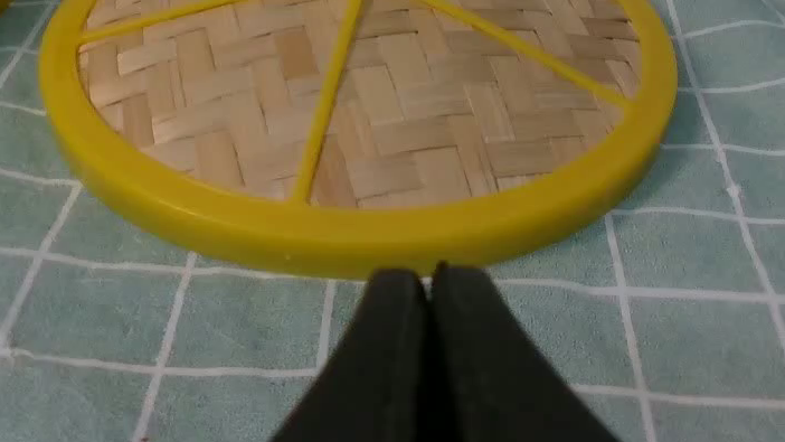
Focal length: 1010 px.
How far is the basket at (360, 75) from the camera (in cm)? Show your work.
Physical size ≈ 24.1 cm
Opposite edges: (41, 87), (674, 87)
Size in the image = 674 − 41 = 633 px
Depth = focal length × physical size / size in the image = 1010 × 24.1 / 633 = 38.5 cm
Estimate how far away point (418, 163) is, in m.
0.344
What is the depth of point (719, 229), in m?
0.346
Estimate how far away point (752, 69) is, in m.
0.422
